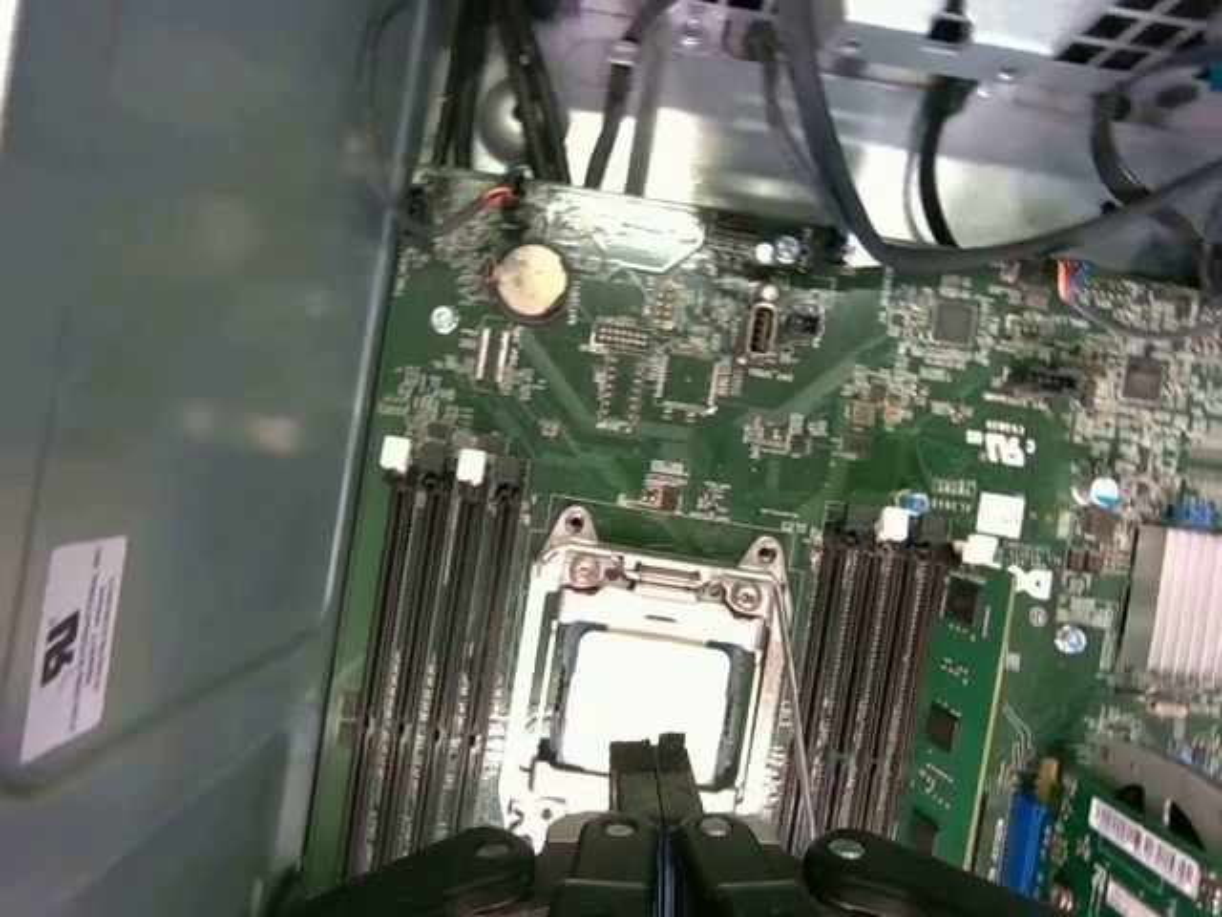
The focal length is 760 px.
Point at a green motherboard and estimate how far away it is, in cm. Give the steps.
Position in the image: (951, 457)
Opposite edges: (357, 526), (1123, 638)
Size in pixels = √((1123 − 357)² + (638 − 526)²) = 774 px
True size ≈ 22.5 cm
Distance from the camera = focal length × true size ÷ size in pixels = 760 × 22.5 ÷ 774 = 22.1 cm
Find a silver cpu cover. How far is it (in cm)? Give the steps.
Position in the image: (642, 644)
Opposite edges: (516, 669), (777, 705)
Size in pixels = √((777 − 516)² + (705 − 669)²) = 263 px
True size ≈ 7.5 cm
Distance from the camera = focal length × true size ÷ size in pixels = 760 × 7.5 ÷ 263 = 21.7 cm
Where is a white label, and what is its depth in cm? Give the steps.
Position in the image: (65, 705)
Opposite edges: (60, 743), (88, 543)
Size in pixels = √((88 − 60)² + (743 − 543)²) = 202 px
True size ≈ 2.9 cm
Distance from the camera = focal length × true size ÷ size in pixels = 760 × 2.9 ÷ 202 = 10.9 cm
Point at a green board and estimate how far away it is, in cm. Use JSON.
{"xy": [892, 390], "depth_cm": 21.9}
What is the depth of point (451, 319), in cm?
21.7
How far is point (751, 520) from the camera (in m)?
0.219
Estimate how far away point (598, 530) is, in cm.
21.8
